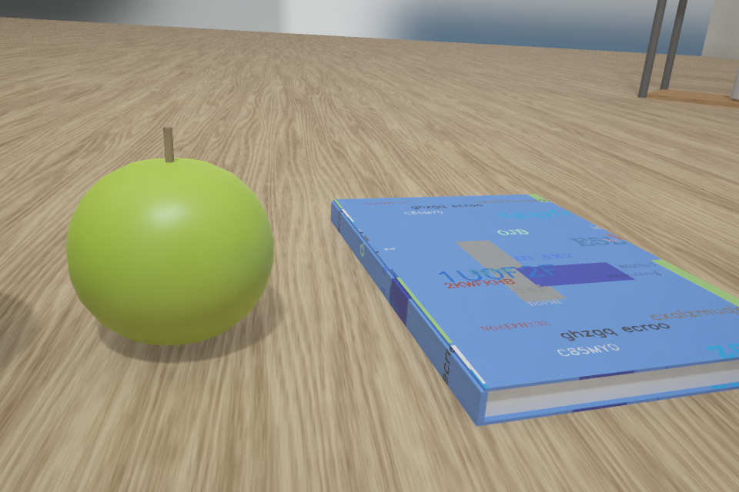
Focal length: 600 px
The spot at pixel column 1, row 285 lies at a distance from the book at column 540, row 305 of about 19.2 cm.
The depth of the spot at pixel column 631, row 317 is 19.6 cm.
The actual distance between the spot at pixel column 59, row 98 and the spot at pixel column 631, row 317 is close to 65.5 cm.
